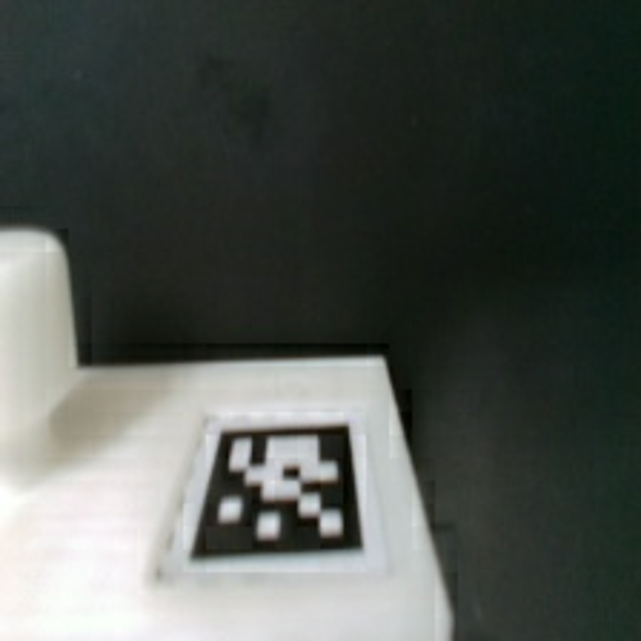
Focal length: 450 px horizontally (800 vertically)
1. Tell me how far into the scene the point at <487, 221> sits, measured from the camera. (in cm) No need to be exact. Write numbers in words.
Nine centimetres
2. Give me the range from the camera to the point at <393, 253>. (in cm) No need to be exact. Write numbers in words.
Nine centimetres
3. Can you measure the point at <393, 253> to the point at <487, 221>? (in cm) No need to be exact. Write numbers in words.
Two centimetres
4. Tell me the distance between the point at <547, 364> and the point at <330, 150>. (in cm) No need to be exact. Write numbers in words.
Five centimetres
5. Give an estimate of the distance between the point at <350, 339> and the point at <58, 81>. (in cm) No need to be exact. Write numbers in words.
Six centimetres
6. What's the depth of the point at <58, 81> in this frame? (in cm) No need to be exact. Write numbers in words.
Eight centimetres
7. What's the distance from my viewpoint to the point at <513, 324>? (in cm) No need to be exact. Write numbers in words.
Nine centimetres
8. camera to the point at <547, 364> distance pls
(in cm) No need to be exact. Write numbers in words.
Nine centimetres
